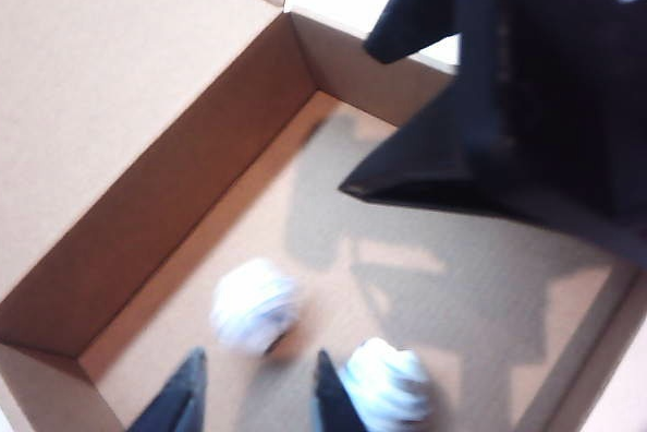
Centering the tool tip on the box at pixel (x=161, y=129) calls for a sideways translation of 6cm to the left.
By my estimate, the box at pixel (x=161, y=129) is 22cm from the camera.
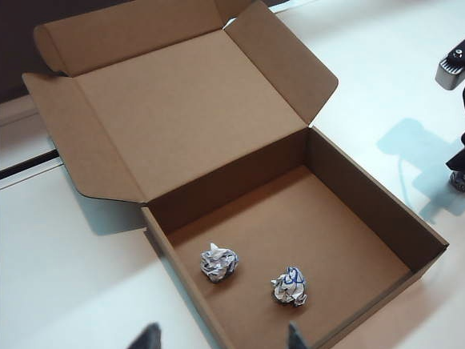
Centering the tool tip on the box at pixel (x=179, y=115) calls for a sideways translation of 8cm to the left.
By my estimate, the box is 39cm from the camera.
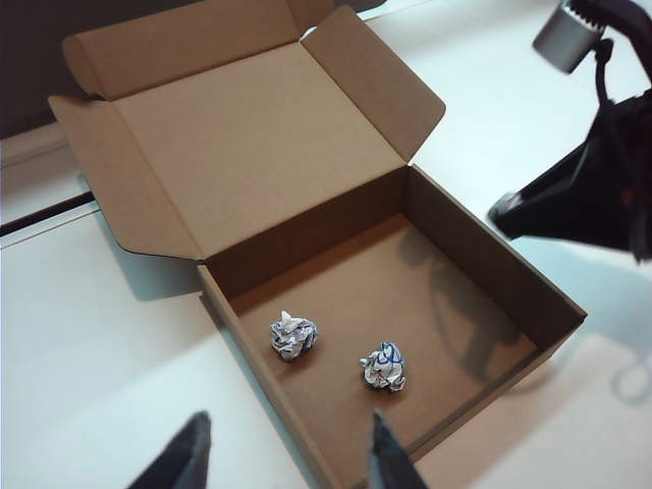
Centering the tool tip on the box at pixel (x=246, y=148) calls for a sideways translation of 7cm to the left.
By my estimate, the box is 39cm from the camera.
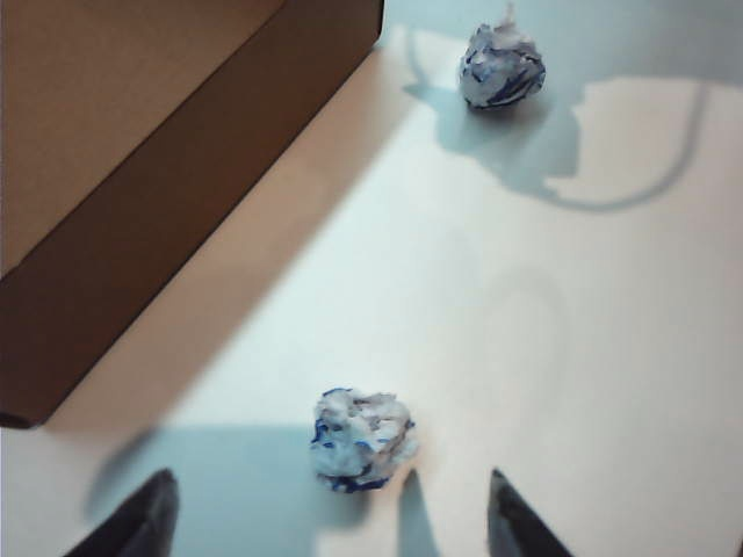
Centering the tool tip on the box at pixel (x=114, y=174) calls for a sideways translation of 6cm to the left.
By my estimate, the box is 14cm from the camera.
